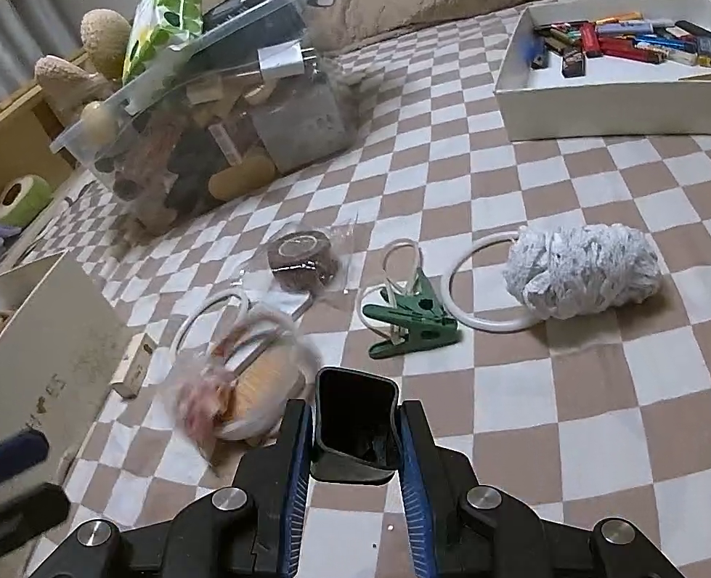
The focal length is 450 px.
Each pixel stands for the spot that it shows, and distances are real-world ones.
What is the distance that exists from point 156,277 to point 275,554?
45.8 centimetres

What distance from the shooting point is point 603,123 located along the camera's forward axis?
310 mm

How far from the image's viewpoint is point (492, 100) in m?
0.43

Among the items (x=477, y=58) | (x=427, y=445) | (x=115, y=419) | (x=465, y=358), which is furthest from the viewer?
(x=477, y=58)

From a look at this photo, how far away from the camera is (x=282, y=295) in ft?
1.07

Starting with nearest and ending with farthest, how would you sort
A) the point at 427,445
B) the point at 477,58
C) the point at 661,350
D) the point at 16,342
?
the point at 427,445, the point at 661,350, the point at 16,342, the point at 477,58

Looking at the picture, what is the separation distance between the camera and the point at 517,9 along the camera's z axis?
26.28 inches

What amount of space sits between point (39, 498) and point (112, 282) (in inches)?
17.32

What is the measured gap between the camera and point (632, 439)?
157 millimetres

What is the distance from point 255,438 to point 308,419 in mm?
150

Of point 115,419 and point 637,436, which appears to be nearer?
point 637,436

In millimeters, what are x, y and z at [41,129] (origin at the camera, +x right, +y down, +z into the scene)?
(-920, -474, 1018)

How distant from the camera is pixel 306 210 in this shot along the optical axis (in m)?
0.42

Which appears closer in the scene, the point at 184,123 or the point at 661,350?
the point at 661,350

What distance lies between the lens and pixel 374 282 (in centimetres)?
30.3

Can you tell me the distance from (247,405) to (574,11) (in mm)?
616

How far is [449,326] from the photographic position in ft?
0.78

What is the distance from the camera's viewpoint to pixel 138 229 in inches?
23.28

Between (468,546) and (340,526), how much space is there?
136mm

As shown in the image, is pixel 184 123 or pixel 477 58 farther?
pixel 477 58

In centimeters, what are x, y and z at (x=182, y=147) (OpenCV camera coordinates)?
(-20.7, -17.0, 49.1)

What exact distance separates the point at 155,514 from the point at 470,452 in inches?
7.42

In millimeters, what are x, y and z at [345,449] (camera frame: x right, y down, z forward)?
(-3, 43, 115)
